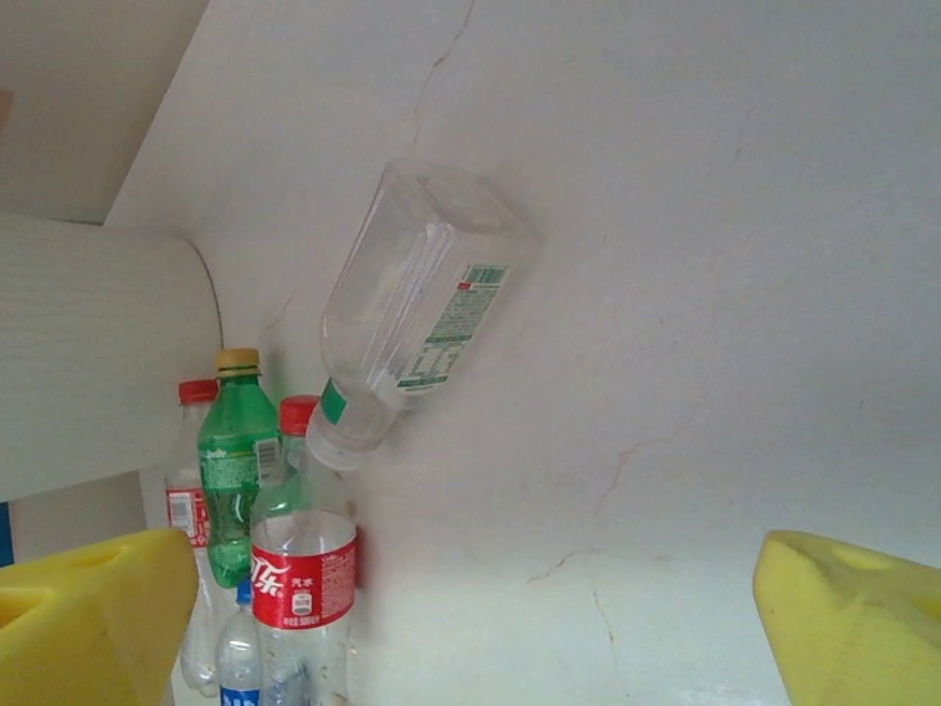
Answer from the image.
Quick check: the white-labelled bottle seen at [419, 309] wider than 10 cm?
no
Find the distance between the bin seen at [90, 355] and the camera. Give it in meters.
0.424 m
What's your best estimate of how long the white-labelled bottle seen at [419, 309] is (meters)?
0.164 m
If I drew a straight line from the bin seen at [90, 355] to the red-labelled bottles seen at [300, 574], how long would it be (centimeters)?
24.3 cm
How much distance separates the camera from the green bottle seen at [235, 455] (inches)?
15.0 in
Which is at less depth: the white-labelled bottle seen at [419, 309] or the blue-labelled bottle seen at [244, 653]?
the white-labelled bottle
